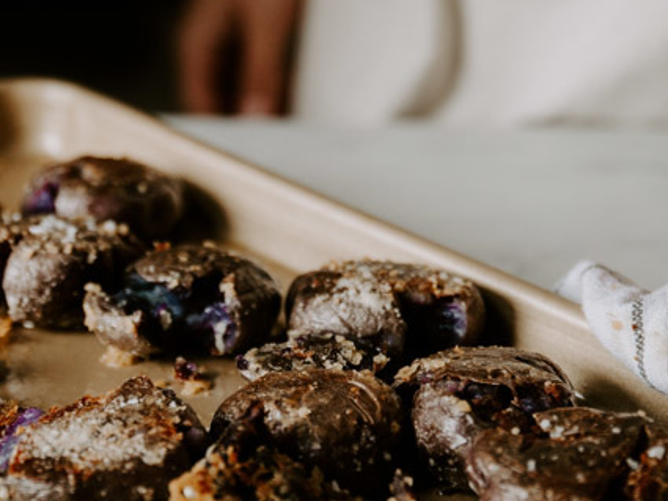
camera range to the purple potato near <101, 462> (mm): 552
